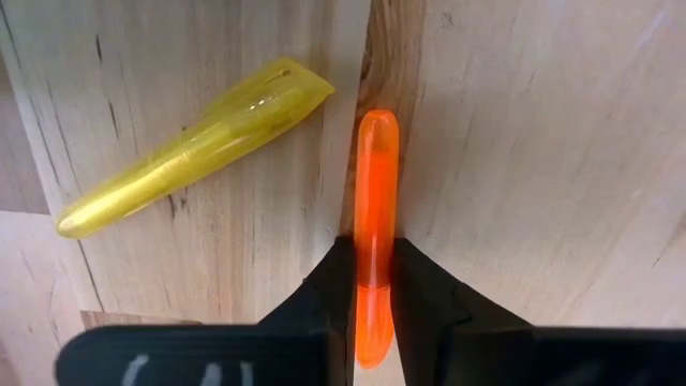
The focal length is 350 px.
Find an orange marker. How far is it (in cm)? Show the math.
Pixel: (374, 204)
Endpoints: (354, 238), (394, 239)
Size in pixels = sqrt((394 - 354)^2 + (239 - 238)^2) = 40 px
Real size ≈ 1.2 cm
Depth = focal length * real size / size in pixels = 350 * 1.2 / 40 = 10.5 cm
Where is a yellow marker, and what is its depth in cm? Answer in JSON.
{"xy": [193, 145], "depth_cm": 8.9}
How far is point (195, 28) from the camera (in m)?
0.081
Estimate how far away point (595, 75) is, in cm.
8.7
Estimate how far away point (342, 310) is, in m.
0.063
